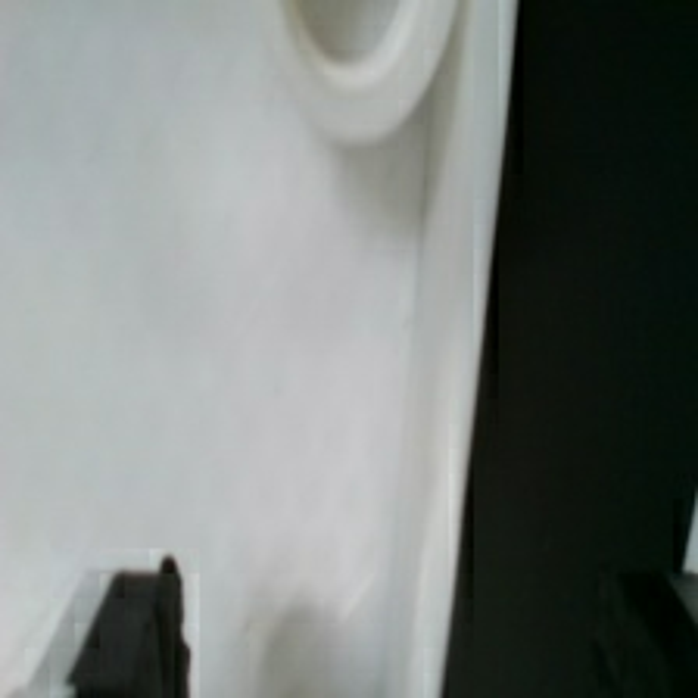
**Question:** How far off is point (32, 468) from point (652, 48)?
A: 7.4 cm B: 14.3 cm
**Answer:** B

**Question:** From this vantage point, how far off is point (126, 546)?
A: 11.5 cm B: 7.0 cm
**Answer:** A

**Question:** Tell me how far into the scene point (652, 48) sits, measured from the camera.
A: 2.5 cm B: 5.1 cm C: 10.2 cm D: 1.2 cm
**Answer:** C

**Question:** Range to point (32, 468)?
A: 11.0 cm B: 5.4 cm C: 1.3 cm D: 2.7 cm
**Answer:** A

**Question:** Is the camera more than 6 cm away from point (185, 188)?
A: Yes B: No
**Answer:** A

